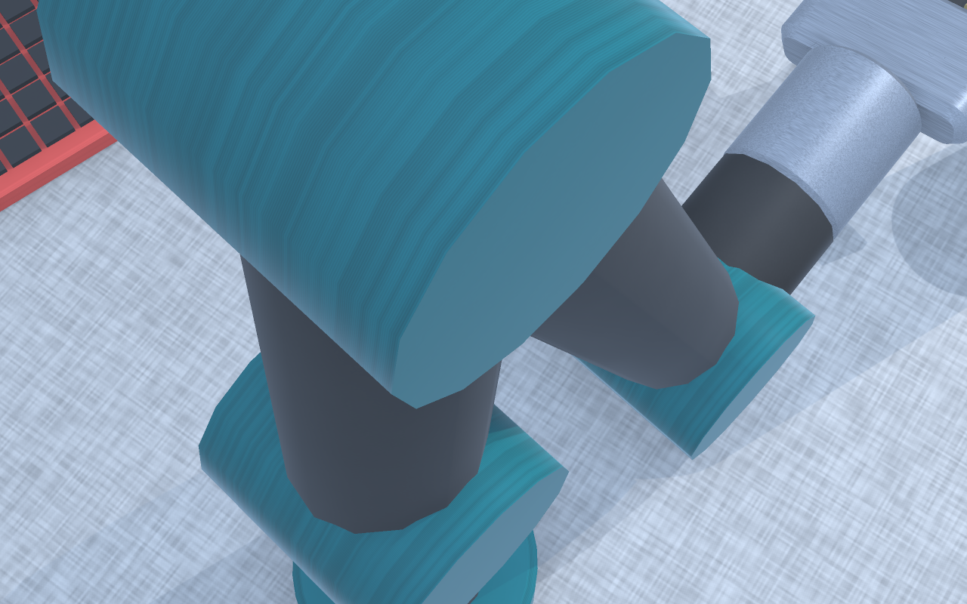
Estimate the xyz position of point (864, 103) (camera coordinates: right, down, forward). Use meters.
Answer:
(0.158, -0.082, 0.535)

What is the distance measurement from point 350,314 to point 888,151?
0.400 metres

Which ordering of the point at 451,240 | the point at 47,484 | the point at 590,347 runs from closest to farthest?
the point at 451,240
the point at 590,347
the point at 47,484

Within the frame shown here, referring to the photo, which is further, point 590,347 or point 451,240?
point 590,347

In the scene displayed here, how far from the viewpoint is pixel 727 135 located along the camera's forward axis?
650mm

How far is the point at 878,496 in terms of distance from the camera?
0.579 metres

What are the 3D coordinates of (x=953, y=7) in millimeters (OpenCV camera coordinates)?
(202, -127, 557)

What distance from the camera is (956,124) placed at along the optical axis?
0.542 meters

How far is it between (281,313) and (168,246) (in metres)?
0.395

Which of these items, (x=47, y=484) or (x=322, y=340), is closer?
(x=322, y=340)

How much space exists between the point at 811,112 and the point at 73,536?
370 millimetres

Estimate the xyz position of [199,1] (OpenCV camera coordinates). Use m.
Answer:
(-0.043, -0.045, 0.194)

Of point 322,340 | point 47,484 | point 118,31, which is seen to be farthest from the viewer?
point 47,484

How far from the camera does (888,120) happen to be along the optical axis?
538 mm

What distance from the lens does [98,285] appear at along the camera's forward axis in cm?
62.5

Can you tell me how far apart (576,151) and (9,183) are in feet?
1.647

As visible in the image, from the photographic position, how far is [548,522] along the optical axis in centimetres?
57.7

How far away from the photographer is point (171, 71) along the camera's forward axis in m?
0.199

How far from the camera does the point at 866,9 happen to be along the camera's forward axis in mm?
567

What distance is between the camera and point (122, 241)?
63.3 cm

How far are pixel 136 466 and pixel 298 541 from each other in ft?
0.772

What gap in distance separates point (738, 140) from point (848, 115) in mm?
46

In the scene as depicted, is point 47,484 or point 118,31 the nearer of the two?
point 118,31
